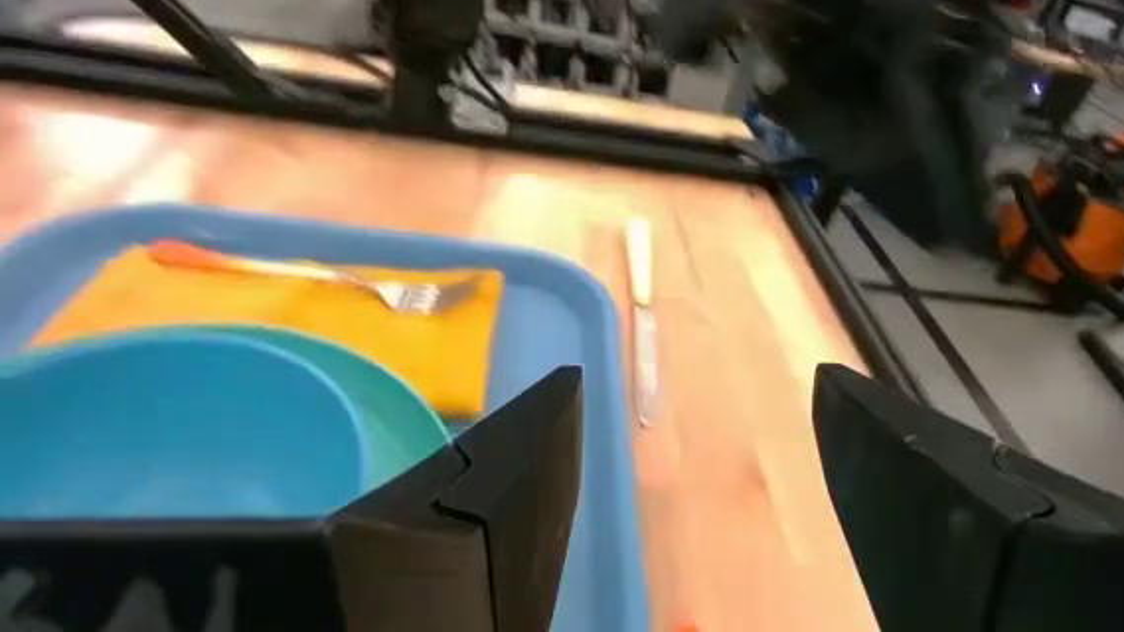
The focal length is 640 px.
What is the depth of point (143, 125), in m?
0.523
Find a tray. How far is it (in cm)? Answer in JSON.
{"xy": [556, 307], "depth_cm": 44.7}
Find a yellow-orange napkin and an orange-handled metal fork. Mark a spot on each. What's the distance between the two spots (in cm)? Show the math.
Yellow-orange napkin: at (431, 348), depth: about 37.7 cm
Orange-handled metal fork: at (423, 299), depth: about 40.7 cm
Difference across the image: about 3.2 cm
Depth difference = 40.7 - 37.7 = 3.0 cm
Distance = sqrt(difference across the image^2 + depth difference^2) = sqrt(3.2^2 + 3.0^2) = 4.4 cm
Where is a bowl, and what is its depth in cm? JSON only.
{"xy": [168, 423], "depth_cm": 25.1}
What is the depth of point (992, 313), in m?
2.169
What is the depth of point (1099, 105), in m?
4.079
